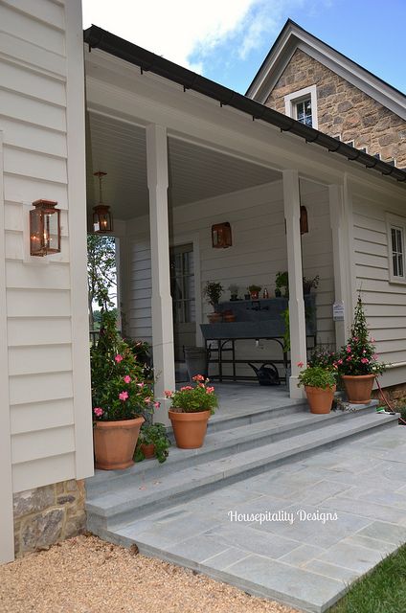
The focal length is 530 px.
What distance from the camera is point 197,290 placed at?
7.75 meters

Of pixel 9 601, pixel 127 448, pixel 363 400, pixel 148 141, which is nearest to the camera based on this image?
pixel 9 601

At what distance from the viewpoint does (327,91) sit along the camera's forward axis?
10.8m

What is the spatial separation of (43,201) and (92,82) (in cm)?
139

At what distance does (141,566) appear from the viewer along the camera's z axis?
254 cm

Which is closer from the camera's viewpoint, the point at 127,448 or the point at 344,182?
the point at 127,448

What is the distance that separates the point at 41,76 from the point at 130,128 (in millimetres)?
1864

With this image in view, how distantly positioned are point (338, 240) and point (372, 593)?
4626 mm

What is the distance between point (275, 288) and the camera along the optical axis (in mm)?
7051

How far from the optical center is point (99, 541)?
2.86 metres

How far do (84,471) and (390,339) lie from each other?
5204 mm

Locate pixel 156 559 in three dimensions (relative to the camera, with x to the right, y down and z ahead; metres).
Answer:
(-0.23, 1.24, 2.60)

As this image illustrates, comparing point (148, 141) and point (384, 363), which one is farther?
point (384, 363)

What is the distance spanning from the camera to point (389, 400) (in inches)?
276

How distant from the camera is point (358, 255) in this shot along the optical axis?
21.6ft

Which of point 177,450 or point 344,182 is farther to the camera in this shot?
point 344,182

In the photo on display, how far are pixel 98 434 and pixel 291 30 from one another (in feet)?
34.2

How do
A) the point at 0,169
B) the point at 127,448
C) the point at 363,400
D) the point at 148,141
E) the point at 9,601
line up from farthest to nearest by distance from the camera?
the point at 363,400 → the point at 148,141 → the point at 127,448 → the point at 0,169 → the point at 9,601

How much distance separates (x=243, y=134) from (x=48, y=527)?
3686 mm

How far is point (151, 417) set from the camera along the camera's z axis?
401cm

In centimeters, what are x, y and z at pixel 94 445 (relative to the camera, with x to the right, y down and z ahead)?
(-68, 87, 332)

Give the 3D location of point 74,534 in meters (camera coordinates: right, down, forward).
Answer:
(-0.71, 1.27, 2.93)

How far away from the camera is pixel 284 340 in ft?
20.4
